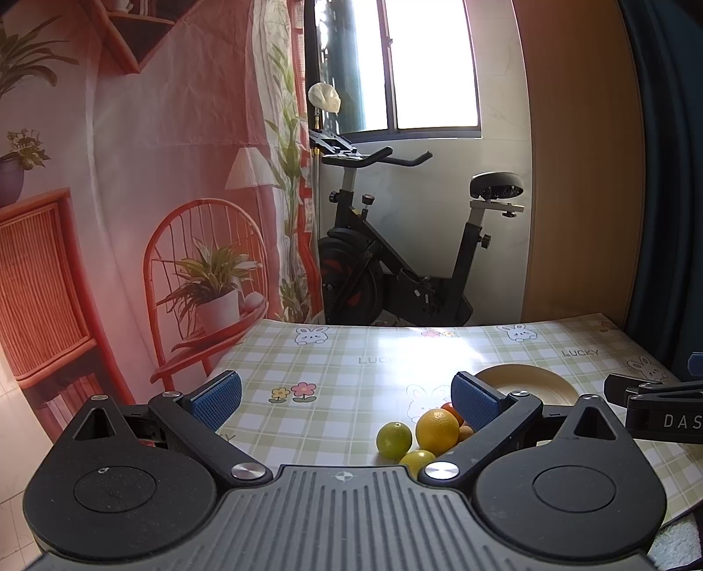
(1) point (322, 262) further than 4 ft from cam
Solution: yes
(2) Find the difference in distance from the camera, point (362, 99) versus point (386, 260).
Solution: 0.7 ft
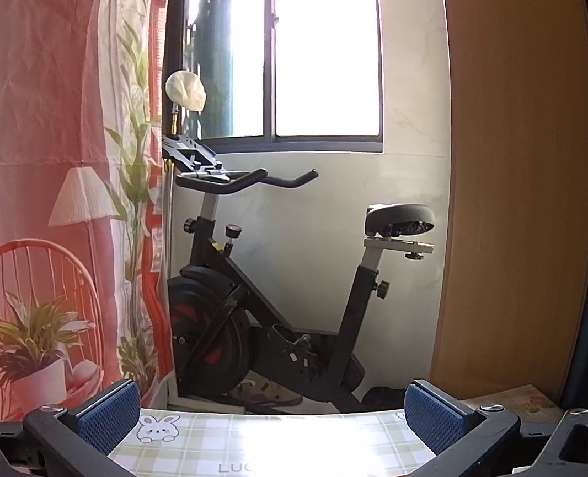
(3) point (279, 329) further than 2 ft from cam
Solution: yes
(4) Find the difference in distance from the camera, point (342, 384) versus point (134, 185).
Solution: 0.6 ft
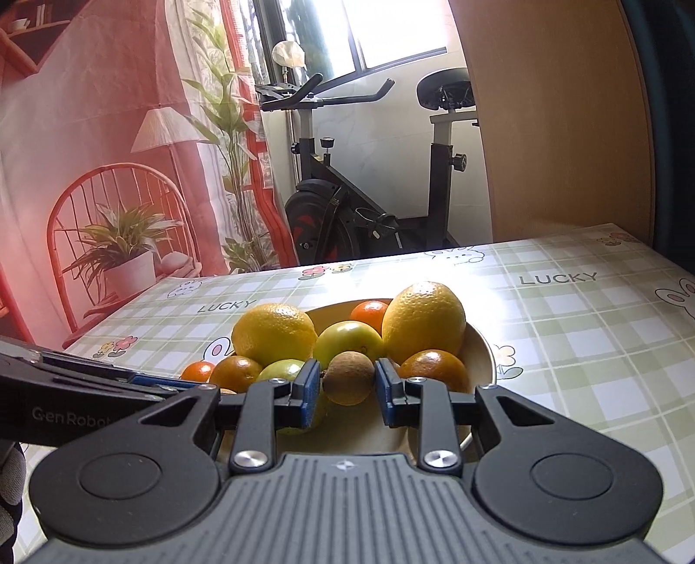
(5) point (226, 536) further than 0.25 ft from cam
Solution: no
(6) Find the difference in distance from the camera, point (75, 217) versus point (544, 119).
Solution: 0.5 ft
